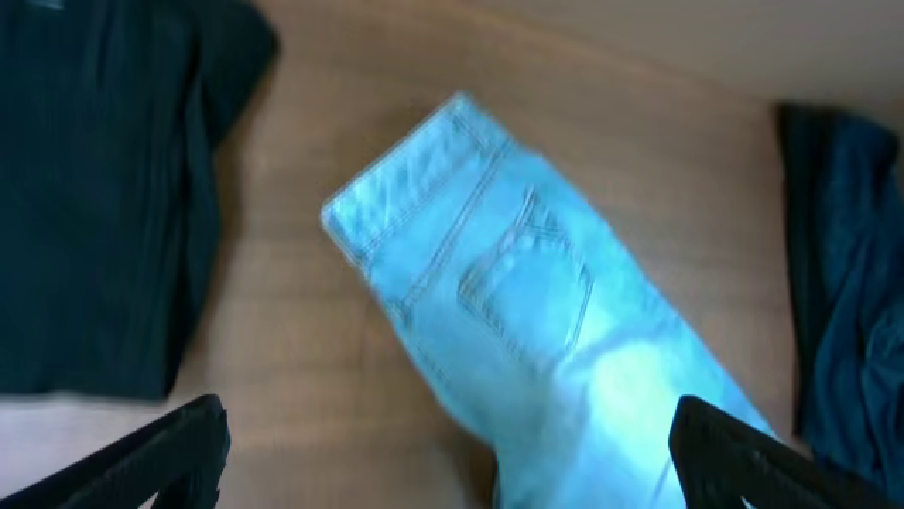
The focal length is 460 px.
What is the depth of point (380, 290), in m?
0.35
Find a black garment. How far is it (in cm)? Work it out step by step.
Pixel: (839, 149)
Opposite edges: (837, 111), (861, 475)
Size in the image = sqrt((861 - 837)^2 + (475 - 111)^2) = 365 px
Physical size ≈ 46.3 cm
Depth = focal length * physical size / size in the image = 460 * 46.3 / 365 = 58.4 cm
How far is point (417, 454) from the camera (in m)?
0.35
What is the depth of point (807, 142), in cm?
61.4
